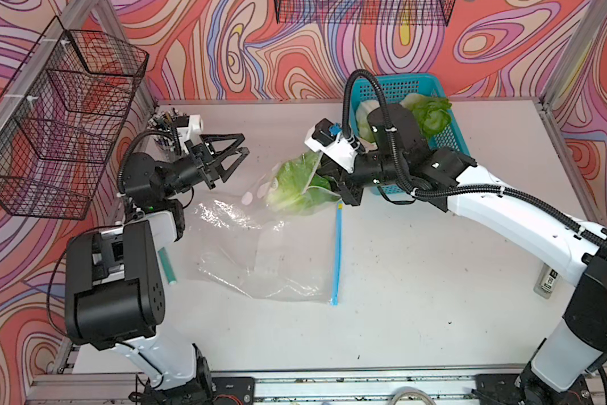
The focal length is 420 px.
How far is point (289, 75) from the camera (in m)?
1.195
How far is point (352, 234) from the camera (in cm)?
94.9
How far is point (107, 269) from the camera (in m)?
0.523
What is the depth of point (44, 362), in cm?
80.4
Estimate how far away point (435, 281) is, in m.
0.888
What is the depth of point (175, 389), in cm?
63.4
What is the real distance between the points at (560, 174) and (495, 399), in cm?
58.5
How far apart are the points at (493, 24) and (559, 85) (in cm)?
30.1
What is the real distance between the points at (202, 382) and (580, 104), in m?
1.097
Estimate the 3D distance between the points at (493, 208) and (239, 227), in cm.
60.8
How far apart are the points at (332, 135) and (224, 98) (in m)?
0.700
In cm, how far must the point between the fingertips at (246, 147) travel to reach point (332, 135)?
23.6
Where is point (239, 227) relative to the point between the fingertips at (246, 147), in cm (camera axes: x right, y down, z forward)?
-4.6, 18.7, 14.7
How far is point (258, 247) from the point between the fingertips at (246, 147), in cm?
25.3
